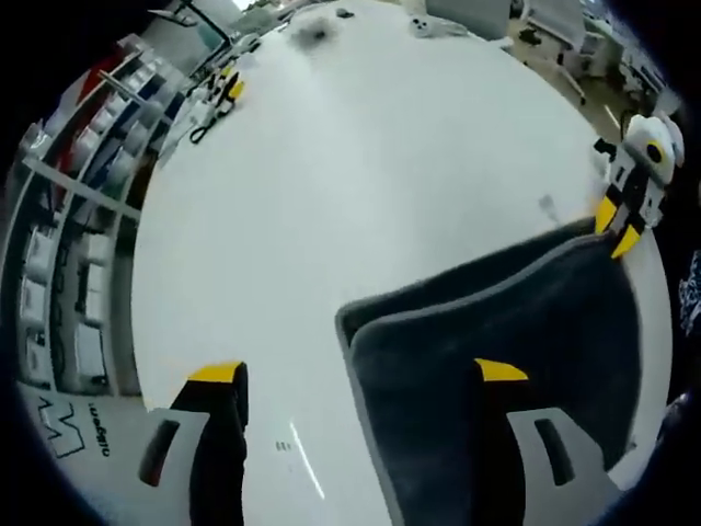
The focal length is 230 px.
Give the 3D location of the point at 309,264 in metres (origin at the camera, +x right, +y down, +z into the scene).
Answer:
(-0.052, 0.004, 0.265)

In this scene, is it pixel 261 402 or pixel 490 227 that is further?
pixel 261 402

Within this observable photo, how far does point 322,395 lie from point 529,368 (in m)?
0.214

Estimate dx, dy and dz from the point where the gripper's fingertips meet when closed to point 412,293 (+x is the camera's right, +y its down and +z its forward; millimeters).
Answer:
(54, -22, 76)

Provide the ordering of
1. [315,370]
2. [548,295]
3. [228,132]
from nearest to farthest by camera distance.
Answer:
[548,295], [315,370], [228,132]

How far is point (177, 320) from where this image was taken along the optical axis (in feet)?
1.132

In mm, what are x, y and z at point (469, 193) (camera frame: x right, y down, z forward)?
(123, -72, 220)

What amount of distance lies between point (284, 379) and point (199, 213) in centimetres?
35.8

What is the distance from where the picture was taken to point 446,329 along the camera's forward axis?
18.4 cm

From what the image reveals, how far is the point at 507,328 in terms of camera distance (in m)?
0.164

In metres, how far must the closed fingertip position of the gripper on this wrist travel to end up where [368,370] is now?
0.091

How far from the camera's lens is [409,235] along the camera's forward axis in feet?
0.765

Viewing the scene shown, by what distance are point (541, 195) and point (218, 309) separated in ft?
1.497

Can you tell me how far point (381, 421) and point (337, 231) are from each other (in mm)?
208

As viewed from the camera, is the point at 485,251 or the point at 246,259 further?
the point at 246,259

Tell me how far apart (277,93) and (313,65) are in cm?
11.4

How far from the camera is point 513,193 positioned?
0.662 feet

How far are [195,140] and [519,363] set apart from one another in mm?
849

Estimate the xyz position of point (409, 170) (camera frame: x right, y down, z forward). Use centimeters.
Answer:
(6.4, -10.5, 25.0)

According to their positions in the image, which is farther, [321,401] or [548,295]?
[321,401]

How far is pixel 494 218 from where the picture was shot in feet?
0.672

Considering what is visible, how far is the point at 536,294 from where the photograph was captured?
0.160 meters

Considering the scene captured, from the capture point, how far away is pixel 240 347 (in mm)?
276

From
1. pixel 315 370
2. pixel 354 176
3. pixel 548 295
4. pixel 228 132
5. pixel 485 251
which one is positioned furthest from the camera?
pixel 228 132

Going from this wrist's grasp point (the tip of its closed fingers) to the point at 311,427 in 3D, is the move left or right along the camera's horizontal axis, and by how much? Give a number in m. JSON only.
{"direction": "left", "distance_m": 0.047}

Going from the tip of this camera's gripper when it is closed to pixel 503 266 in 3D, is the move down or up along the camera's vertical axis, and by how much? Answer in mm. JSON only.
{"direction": "up", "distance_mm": 45}

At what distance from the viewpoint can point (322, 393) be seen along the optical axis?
0.224 metres
